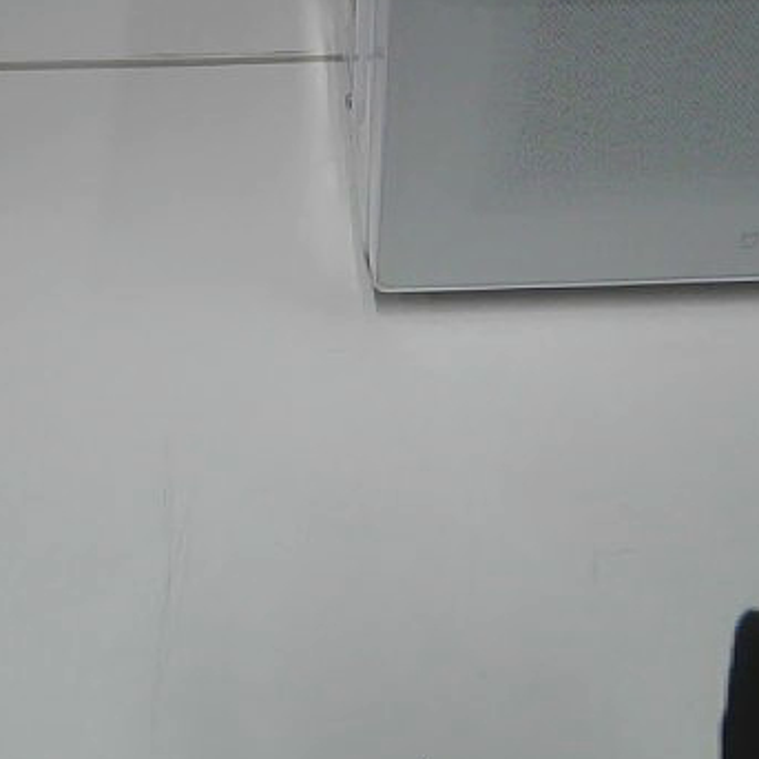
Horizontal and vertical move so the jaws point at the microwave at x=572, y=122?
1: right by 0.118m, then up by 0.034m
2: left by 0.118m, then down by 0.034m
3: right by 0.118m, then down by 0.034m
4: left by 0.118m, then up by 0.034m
1
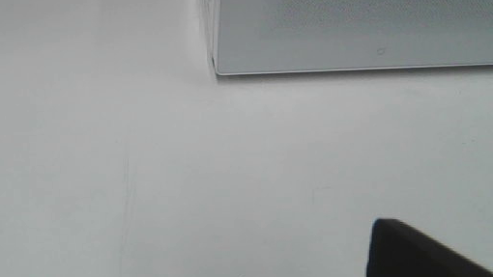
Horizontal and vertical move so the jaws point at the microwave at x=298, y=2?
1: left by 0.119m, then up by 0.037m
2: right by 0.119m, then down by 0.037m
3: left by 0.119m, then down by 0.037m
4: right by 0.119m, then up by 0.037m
4
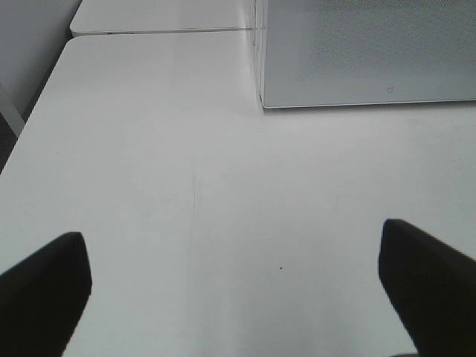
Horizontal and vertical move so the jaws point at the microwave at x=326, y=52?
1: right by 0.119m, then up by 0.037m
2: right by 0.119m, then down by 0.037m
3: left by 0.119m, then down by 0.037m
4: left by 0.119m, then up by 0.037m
1
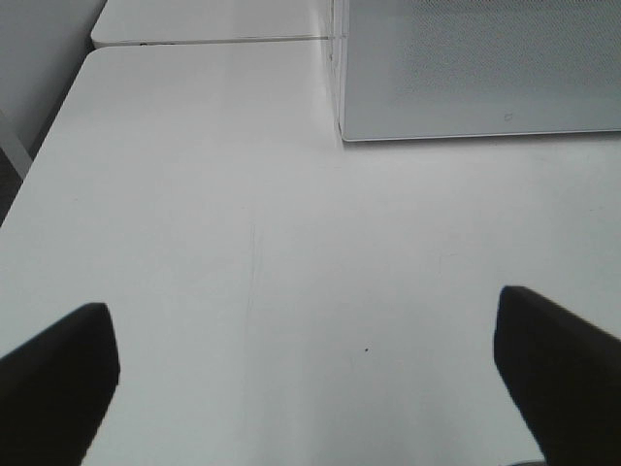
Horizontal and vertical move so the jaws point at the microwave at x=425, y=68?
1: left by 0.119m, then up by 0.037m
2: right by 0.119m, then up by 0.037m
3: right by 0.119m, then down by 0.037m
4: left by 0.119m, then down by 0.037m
2
